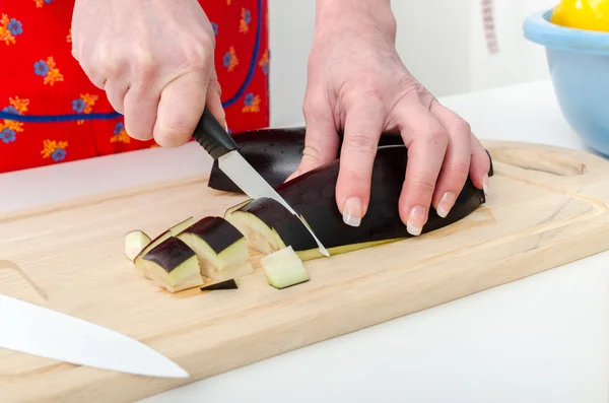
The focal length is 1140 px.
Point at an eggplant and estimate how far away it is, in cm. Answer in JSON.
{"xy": [278, 154], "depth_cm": 72.2}
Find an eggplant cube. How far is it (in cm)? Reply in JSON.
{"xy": [218, 249], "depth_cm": 59.7}
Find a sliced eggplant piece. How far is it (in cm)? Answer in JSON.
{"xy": [329, 218], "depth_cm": 62.9}
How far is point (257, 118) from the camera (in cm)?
89.2
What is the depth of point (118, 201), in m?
0.718
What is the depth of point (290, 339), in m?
0.563
